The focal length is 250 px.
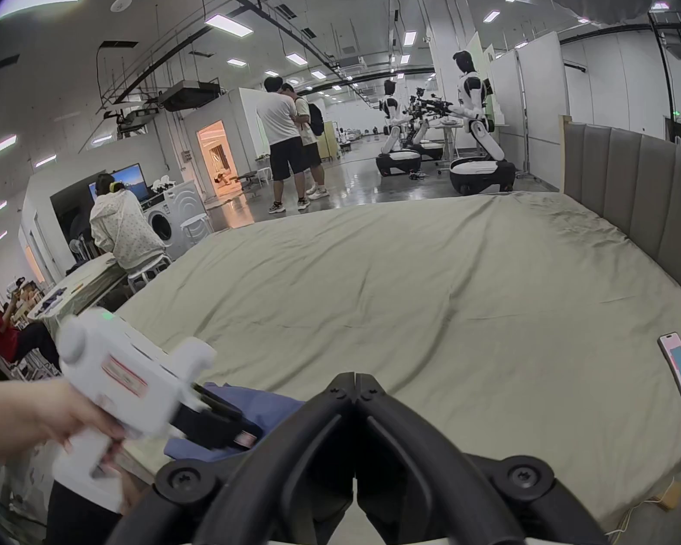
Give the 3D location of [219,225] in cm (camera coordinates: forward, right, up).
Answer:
(392.0, -209.6, 81.0)

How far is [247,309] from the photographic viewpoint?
59.3 centimetres

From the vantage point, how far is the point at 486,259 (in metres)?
0.544

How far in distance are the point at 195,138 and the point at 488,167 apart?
8263mm

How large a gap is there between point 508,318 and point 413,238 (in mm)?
405

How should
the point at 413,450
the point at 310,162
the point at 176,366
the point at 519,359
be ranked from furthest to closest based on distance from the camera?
the point at 310,162
the point at 519,359
the point at 176,366
the point at 413,450

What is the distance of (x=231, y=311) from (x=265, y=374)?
10.30 inches

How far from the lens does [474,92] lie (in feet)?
5.569

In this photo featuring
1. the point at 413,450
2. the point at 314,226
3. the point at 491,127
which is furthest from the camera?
the point at 491,127

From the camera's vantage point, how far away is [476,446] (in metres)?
0.222

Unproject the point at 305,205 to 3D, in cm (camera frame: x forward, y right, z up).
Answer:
(317.6, -47.2, 87.9)

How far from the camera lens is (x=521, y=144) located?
2501mm

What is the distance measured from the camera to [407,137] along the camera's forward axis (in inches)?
179.86

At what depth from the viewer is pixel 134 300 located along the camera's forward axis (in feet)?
2.771

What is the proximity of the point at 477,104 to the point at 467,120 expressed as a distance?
0.884 feet

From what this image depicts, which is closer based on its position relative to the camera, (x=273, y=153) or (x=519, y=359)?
(x=519, y=359)

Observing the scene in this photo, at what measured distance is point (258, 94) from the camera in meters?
6.392

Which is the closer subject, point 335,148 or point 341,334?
point 341,334

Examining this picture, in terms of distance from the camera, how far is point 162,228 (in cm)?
248.6

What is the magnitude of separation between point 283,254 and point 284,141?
7.884 ft

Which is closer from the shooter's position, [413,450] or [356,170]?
[413,450]

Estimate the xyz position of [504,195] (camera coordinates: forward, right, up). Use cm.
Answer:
(90.5, 72.7, 34.5)

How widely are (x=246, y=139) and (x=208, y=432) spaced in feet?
26.163
